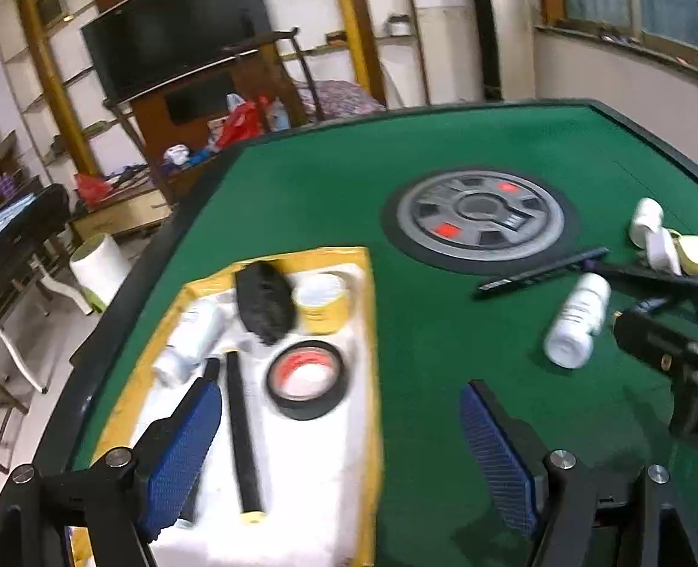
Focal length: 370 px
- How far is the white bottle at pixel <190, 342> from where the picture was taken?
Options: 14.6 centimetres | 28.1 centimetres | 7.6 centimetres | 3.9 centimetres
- 28.1 centimetres
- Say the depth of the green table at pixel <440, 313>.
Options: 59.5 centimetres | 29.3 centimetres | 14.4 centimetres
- 29.3 centimetres
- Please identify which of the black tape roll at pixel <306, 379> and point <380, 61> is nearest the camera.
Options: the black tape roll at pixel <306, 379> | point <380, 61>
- the black tape roll at pixel <306, 379>
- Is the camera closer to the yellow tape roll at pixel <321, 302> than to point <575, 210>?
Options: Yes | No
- Yes
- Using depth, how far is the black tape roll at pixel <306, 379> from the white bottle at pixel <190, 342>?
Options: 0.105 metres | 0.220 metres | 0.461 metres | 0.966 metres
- 0.105 metres
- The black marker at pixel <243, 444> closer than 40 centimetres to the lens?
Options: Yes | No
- Yes
